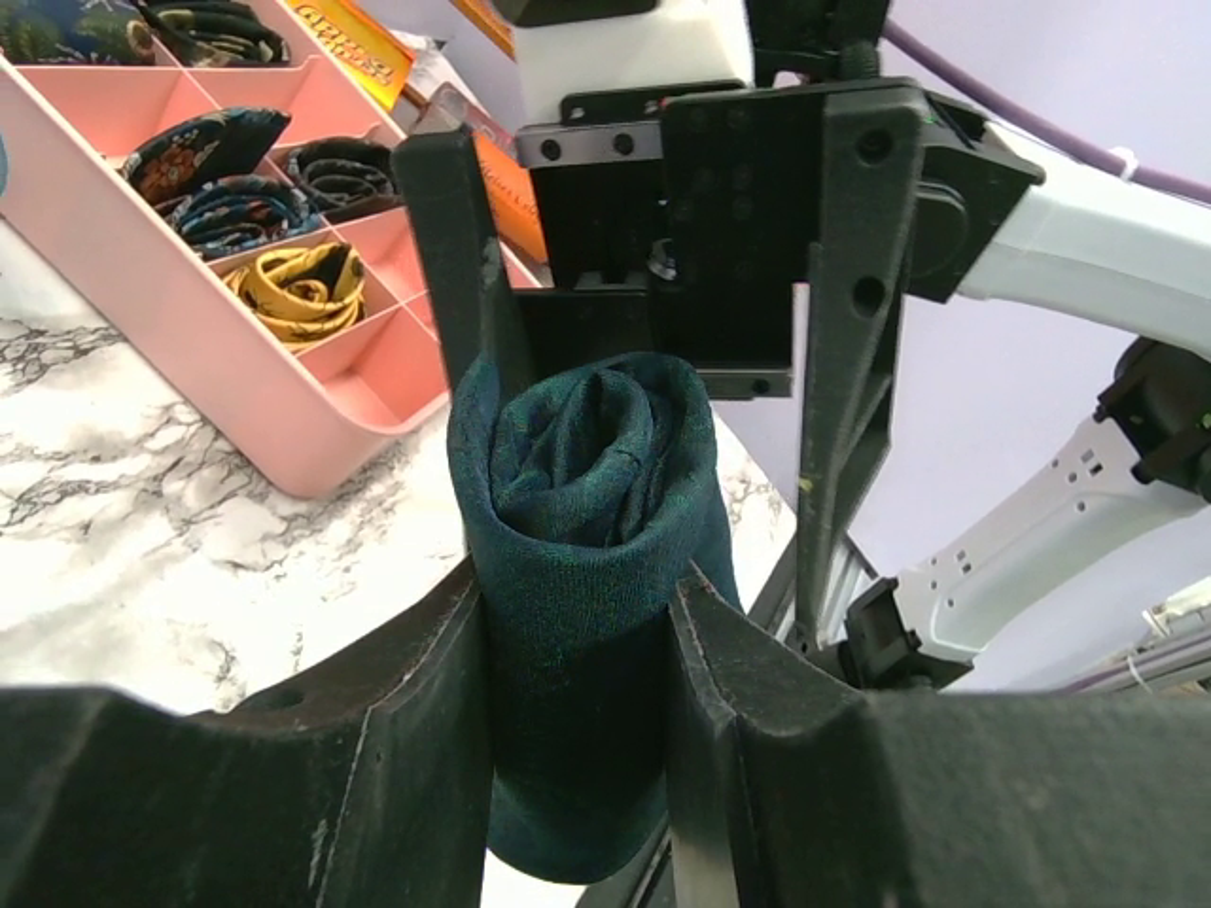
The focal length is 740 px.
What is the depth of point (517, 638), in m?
0.113
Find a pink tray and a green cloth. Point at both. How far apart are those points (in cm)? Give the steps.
Pink tray: pixel (309, 415), depth ≈ 34.9 cm
Green cloth: pixel (587, 487), depth ≈ 11.9 cm
Difference across the image ≈ 14.1 cm
Depth difference = 34.9 - 11.9 = 23.0 cm
Distance = √(difference across the image² + depth difference²) = √(14.1² + 23.0²) = 27.0 cm
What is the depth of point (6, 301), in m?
0.346
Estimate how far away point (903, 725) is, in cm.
3.3
